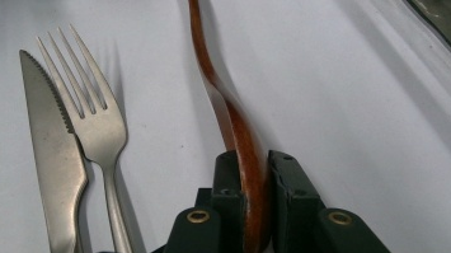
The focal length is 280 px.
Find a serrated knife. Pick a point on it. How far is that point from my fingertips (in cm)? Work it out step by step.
Where the fingertips would meet: pixel (247, 168), depth ≈ 11.2 cm
Serrated knife: pixel (62, 177), depth ≈ 12.1 cm
Forward = object depth - fingertip depth = 12.1 - 11.2 = 0.9 cm
Right of the fingertips ≈ -8.1 cm
Down from the fingertips ≈ 0.4 cm
Straight-line distance = √(forward² + right² + down²) = √(0.9² + (-8.1)² + 0.4²) = 8.2 cm
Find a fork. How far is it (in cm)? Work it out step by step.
Position in the image: (95, 117)
Edges: (82, 149), (126, 132)
Apparent span = √((126 - 82)² + (149 - 132)²) = 47 px
Actual span ≈ 2.2 cm
Distance = focal length · actual span / apparent span = 280 · 2.2 / 47 = 13.1 cm
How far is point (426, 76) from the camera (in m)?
0.123
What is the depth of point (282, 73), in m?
0.132
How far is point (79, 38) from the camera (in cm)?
15.2
